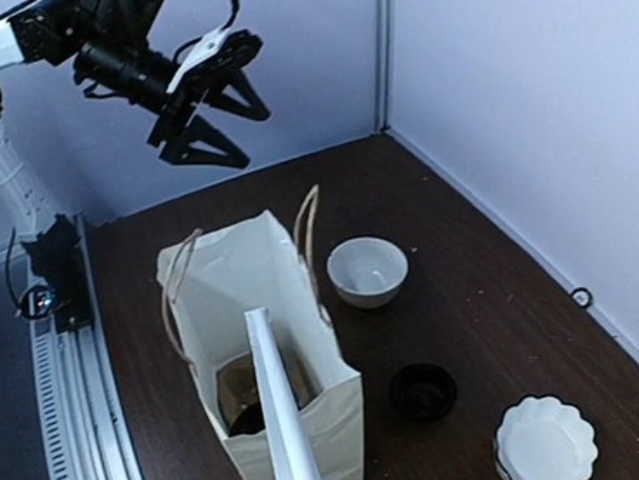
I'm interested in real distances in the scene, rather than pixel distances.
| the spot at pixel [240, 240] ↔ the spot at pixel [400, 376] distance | 29.2 centimeters. |
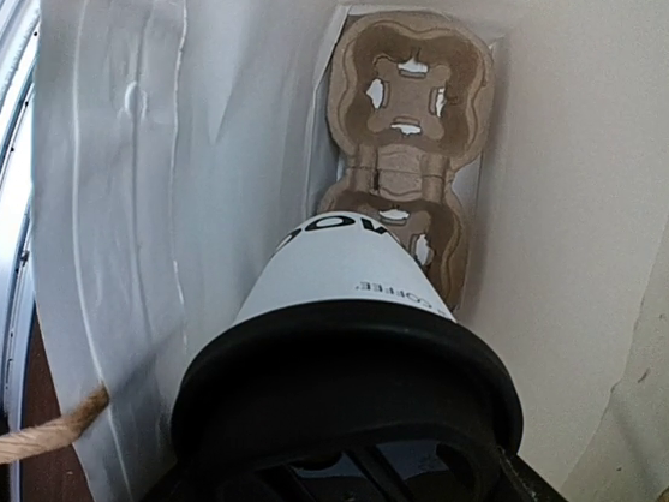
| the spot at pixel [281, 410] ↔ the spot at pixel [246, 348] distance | 1.4 centimeters. |
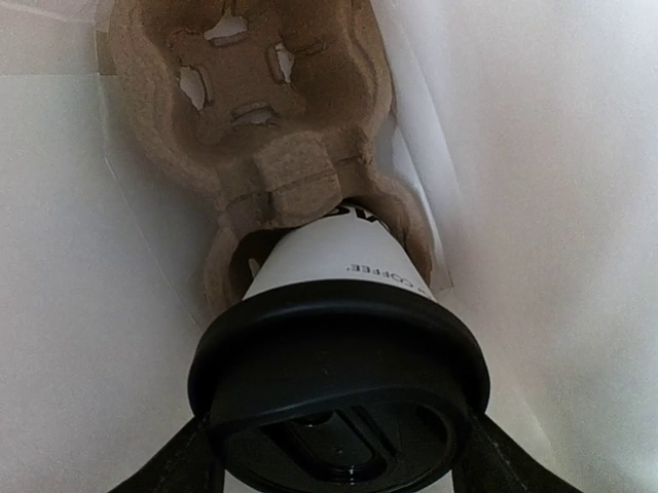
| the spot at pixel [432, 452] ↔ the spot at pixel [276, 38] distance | 16.2 centimeters. |
